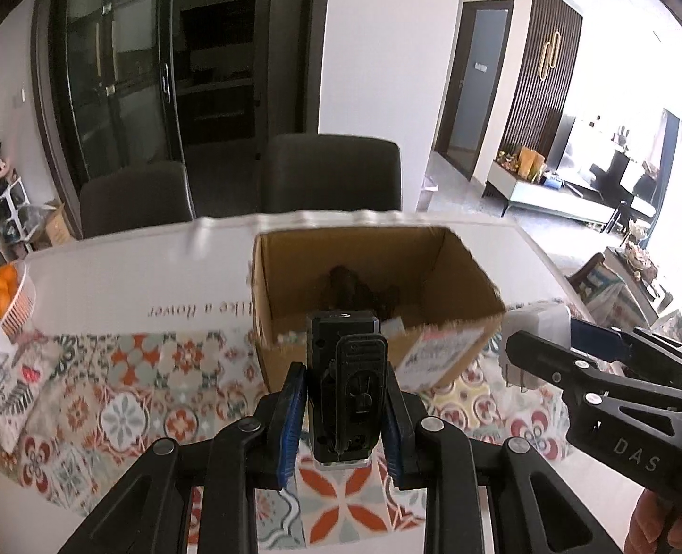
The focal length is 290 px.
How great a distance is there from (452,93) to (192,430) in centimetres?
389.3

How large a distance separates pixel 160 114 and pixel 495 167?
260.7 centimetres

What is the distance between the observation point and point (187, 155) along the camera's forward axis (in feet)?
9.02

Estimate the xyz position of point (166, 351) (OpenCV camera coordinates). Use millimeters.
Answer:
(-252, 103, 354)

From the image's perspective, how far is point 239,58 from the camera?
2.40 m

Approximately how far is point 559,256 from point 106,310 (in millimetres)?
2833

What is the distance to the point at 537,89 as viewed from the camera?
1.76 m

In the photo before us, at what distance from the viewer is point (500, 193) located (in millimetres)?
2303

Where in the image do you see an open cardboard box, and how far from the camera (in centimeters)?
[461, 270], 32.7 centimeters

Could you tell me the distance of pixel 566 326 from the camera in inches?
5.26

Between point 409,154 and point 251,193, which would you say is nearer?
point 409,154

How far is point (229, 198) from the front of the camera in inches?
80.41

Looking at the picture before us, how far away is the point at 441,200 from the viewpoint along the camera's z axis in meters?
2.35

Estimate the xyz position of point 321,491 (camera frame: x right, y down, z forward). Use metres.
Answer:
(-0.021, 0.230, 0.249)

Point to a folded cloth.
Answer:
(8, 383)

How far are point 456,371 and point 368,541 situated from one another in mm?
226

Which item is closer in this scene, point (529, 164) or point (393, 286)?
point (393, 286)

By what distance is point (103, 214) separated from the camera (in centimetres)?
56.2

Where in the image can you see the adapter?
(534, 326)

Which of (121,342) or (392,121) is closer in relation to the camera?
(121,342)
